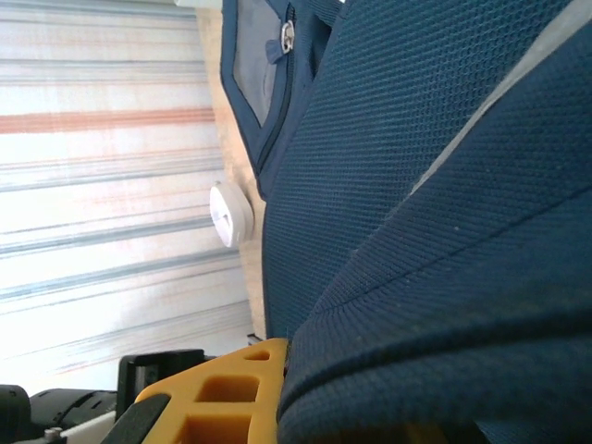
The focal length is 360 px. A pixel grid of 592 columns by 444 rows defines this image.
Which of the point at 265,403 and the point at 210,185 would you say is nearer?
the point at 265,403

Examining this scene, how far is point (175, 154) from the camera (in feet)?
2.428

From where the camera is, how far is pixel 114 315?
670 mm

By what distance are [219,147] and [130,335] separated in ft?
1.352

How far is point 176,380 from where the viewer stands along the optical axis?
0.068m

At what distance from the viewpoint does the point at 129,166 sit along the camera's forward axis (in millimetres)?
707

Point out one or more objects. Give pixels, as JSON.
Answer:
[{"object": "side pocket", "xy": [260, 75]}]

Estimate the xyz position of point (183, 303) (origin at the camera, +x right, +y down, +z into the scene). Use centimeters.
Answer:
(-22.6, 16.4, 71.4)

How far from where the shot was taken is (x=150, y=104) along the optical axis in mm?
733

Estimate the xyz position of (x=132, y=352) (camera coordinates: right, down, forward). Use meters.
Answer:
(-0.310, 0.248, 0.673)

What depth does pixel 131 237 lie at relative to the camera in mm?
694

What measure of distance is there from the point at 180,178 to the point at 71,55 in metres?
0.309

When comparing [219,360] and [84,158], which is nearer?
[219,360]

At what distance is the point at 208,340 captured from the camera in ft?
2.372

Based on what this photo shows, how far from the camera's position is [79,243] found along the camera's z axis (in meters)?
0.662

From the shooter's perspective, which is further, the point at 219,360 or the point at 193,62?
the point at 193,62

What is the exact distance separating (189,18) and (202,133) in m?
0.260

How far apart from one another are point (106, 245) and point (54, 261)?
0.293 ft
